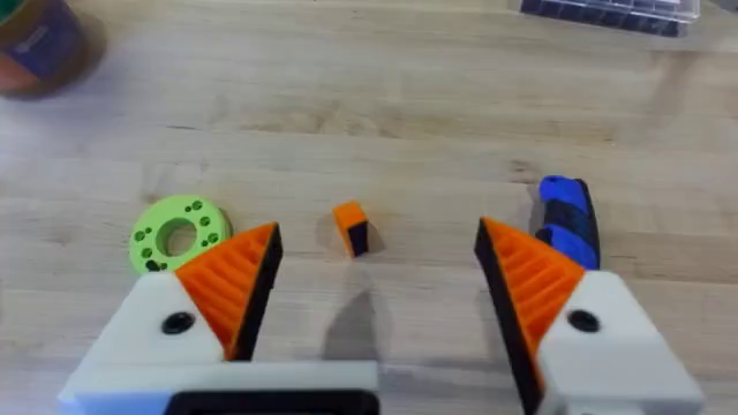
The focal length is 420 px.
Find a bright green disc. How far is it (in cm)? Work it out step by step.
Pixel: (180, 211)
Opposite edges: (129, 257), (215, 206)
Apparent size = sqrt((215 - 129)^2 + (257 - 206)^2) = 100 px
Real size ≈ 8.9 cm
Depth = focal length * real size / apparent size = 420 * 8.9 / 100 = 37.4 cm
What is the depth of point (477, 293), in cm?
39.6
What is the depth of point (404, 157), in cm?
44.9
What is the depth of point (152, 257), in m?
0.388
